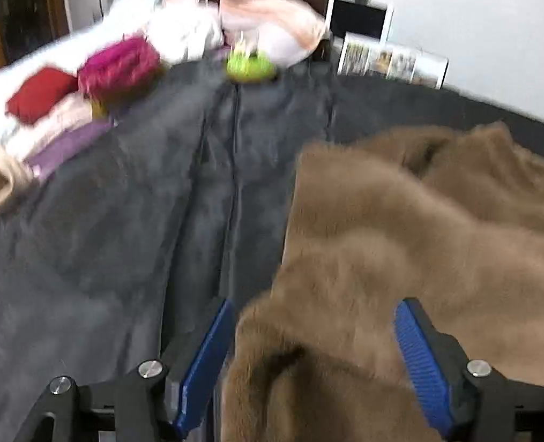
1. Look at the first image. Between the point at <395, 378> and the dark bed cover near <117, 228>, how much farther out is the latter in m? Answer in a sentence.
The dark bed cover near <117, 228> sits 0.105 m further back.
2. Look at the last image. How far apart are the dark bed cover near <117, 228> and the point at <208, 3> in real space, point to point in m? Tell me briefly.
1.409 m or so.
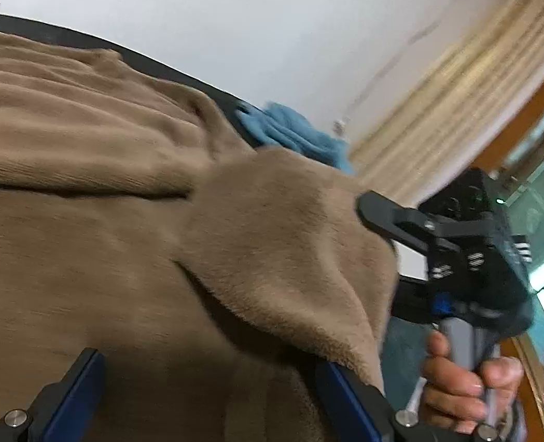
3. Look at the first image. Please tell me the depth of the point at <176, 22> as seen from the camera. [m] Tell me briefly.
1.094 m, roughly.
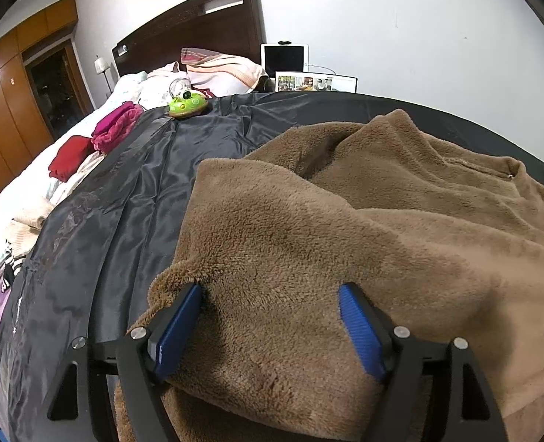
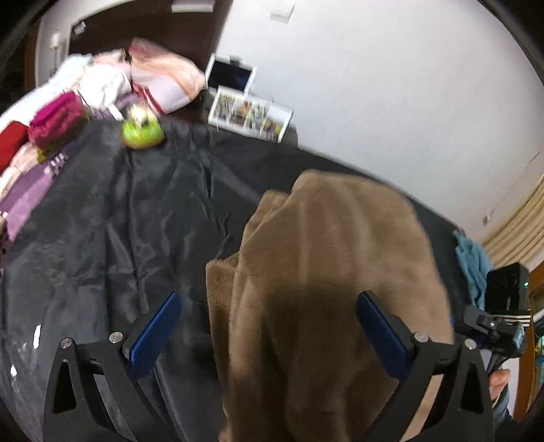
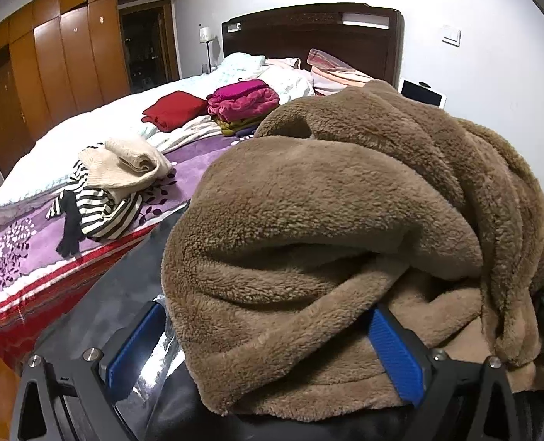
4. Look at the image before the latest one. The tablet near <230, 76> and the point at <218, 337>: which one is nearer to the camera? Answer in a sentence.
Pretty sure it's the point at <218, 337>.
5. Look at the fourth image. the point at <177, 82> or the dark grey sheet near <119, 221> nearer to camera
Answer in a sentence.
That would be the dark grey sheet near <119, 221>.
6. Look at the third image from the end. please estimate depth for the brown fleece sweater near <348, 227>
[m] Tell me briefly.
About 0.108 m from the camera.
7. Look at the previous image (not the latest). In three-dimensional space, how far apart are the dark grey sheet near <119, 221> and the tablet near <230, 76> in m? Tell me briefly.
Estimated: 0.741 m.
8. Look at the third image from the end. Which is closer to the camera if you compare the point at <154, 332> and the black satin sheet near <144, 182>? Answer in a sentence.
The point at <154, 332> is closest.
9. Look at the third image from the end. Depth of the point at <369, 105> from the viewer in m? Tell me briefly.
Roughly 0.306 m from the viewpoint.
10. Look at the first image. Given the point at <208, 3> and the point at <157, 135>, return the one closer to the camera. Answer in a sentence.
The point at <157, 135> is nearer.
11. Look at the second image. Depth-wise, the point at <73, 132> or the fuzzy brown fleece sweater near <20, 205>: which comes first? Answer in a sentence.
The fuzzy brown fleece sweater near <20, 205> is closer to the camera.
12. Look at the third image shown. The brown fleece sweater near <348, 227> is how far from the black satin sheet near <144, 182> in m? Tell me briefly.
0.214 m
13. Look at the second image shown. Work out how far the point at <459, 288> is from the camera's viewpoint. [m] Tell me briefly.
About 0.176 m from the camera.
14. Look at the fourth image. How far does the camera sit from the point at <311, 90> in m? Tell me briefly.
0.740 m.
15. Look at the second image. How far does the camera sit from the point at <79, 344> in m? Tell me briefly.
Roughly 0.115 m.
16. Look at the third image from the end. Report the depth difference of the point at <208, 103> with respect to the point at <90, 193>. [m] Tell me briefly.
0.124 m behind.
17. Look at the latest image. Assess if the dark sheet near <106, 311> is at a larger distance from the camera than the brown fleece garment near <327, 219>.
yes
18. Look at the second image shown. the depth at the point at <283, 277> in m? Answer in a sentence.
I'd estimate 0.121 m.
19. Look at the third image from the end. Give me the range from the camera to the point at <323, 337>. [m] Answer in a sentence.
Its depth is about 0.091 m.
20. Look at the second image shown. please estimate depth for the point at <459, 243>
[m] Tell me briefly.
0.141 m from the camera.
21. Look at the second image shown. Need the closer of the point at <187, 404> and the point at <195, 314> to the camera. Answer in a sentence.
The point at <187, 404> is the nearer one.
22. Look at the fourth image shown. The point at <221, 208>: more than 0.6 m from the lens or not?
no
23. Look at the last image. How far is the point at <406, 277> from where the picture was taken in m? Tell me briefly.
About 0.111 m.
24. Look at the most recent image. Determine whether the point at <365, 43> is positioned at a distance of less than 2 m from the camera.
yes
